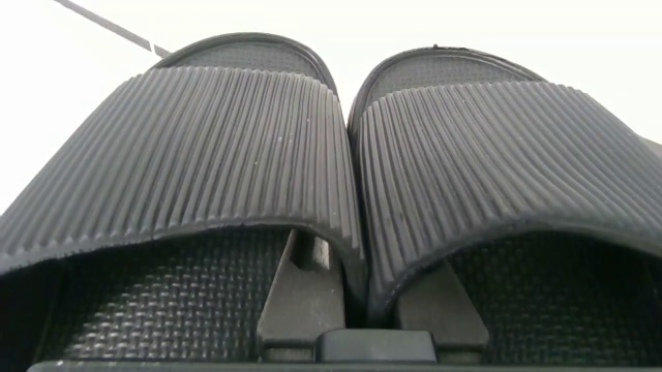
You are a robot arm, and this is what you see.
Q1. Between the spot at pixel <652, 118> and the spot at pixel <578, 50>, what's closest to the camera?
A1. the spot at pixel <652, 118>

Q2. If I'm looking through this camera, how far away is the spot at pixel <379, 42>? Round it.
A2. about 0.28m

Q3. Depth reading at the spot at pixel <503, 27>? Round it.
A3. about 0.28m

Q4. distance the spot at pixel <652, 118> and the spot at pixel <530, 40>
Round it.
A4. about 0.10m

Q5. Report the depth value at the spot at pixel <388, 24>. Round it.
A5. about 0.29m

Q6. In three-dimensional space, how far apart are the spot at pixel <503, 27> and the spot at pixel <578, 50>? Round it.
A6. about 0.06m

